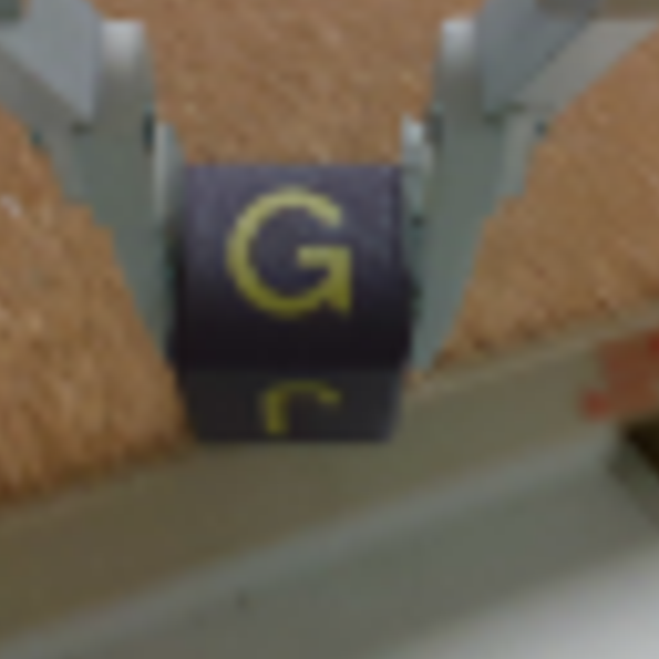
<question>Distance of the surface at x=15, y=653 from the lens?</question>
<answer>Around 28.4 centimetres.</answer>
<question>What is the true 3D distance from the surface at x=56, y=530 to the surface at x=509, y=509?</question>
<answer>Around 17.6 centimetres.</answer>
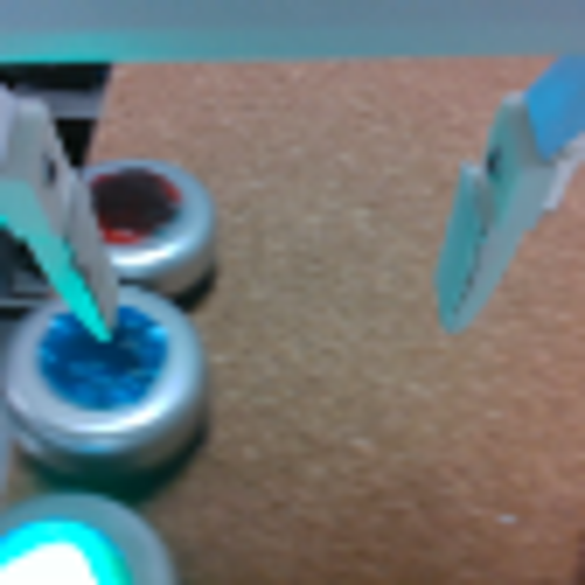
<question>Distance of the surface at x=337, y=567 from the lens?</question>
<answer>Around 24.7 centimetres.</answer>
<question>What is the true 3D distance from the surface at x=428, y=435 to the surface at x=337, y=567?</question>
<answer>Around 6.2 centimetres.</answer>
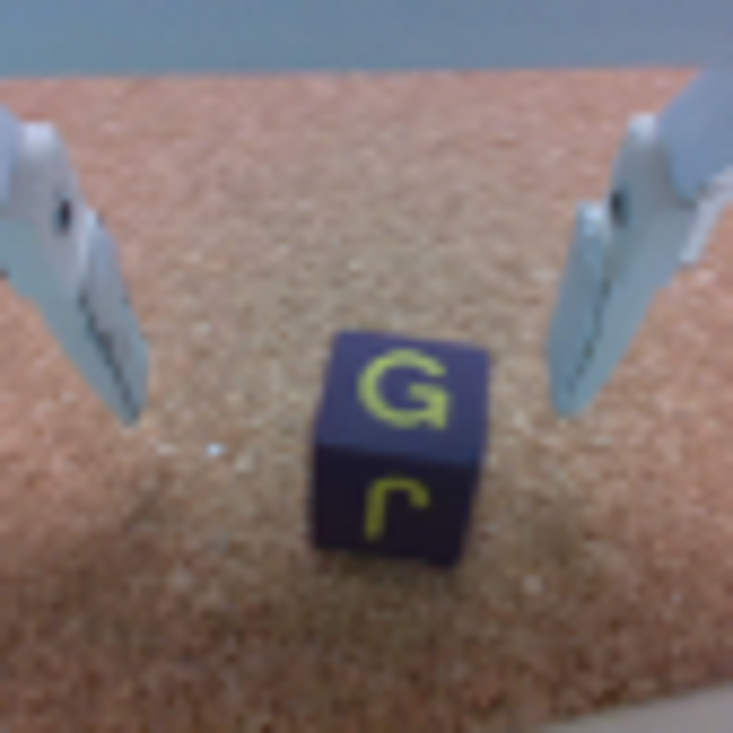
<question>Distance of the surface at x=379, y=178 from the lens?</question>
<answer>Around 30.1 centimetres.</answer>
<question>What is the true 3D distance from the surface at x=632, y=440 to the surface at x=344, y=231?</question>
<answer>Around 10.8 centimetres.</answer>
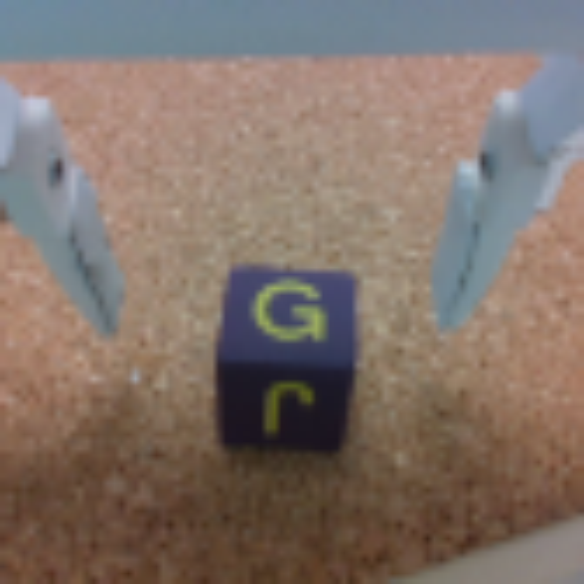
<question>Distance of the surface at x=163, y=434 from the lens?</question>
<answer>Around 19.9 centimetres.</answer>
<question>What is the true 3D distance from the surface at x=225, y=177 to the surface at x=163, y=434?</question>
<answer>Around 11.8 centimetres.</answer>
